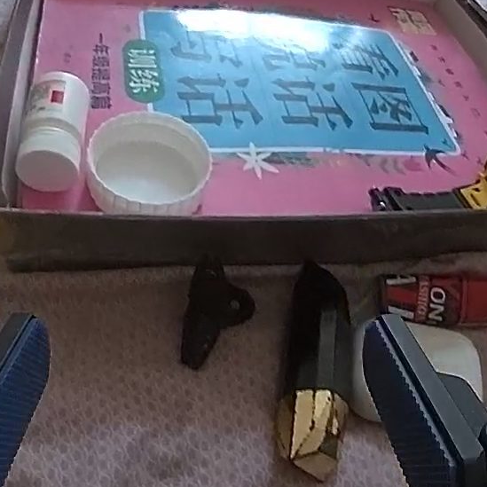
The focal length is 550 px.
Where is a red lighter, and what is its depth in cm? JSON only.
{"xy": [450, 298], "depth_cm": 22.1}
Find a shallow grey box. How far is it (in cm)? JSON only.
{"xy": [292, 231], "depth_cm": 19.7}
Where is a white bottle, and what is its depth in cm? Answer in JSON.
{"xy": [51, 137], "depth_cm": 20.2}
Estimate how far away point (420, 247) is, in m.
0.226
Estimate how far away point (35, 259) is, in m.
0.190
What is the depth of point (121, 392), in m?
0.173
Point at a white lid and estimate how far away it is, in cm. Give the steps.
Location: (150, 164)
Endpoints: (86, 162), (212, 164)
Size in pixels = √((212 − 86)² + (164 − 162)²) = 126 px
Real size ≈ 5.1 cm
Distance = focal length × real size ÷ size in pixels = 550 × 5.1 ÷ 126 = 22.3 cm
